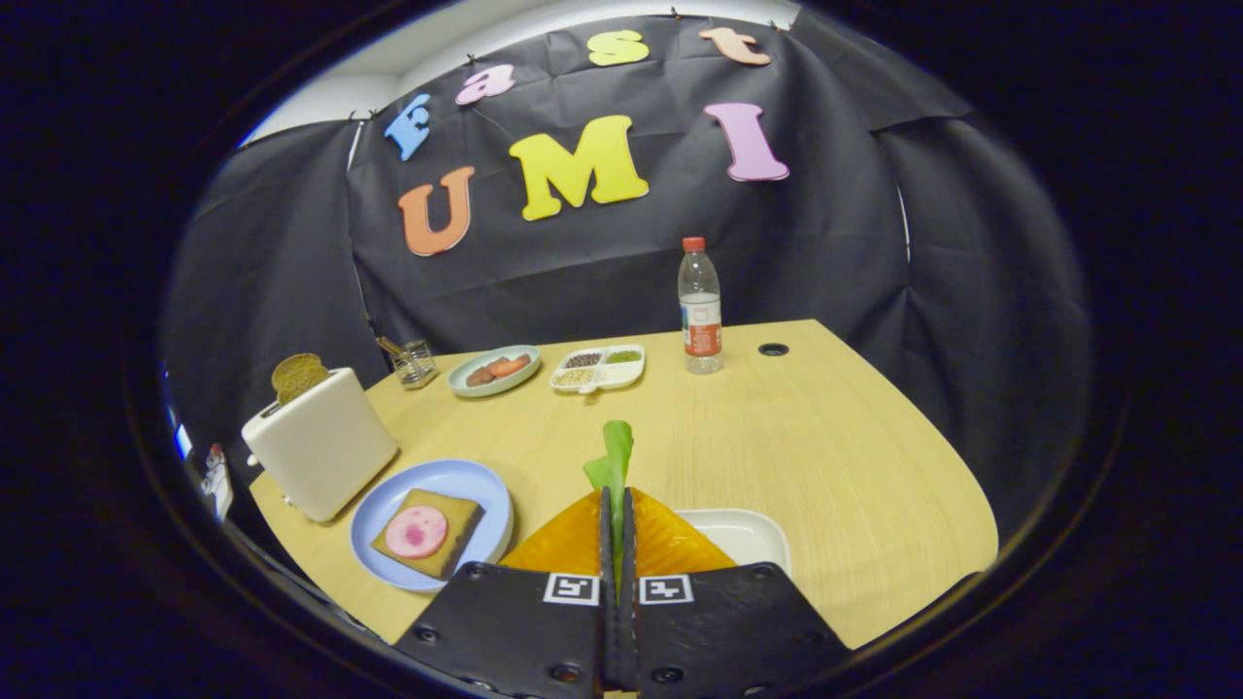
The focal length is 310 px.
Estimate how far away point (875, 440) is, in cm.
26.1
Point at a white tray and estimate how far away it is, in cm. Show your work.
Location: (610, 375)
Opposite edges: (549, 378), (645, 360)
Apparent span = √((645 - 549)² + (378 - 360)²) = 98 px
Physical span ≈ 17.7 cm
Distance from the camera = focal length · physical span / apparent span = 310 · 17.7 / 98 = 56.0 cm
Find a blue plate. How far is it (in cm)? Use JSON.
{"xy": [451, 477], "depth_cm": 30.4}
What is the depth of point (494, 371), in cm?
61.2
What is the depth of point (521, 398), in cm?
52.2
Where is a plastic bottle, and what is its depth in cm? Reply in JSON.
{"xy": [696, 275], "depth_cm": 44.7}
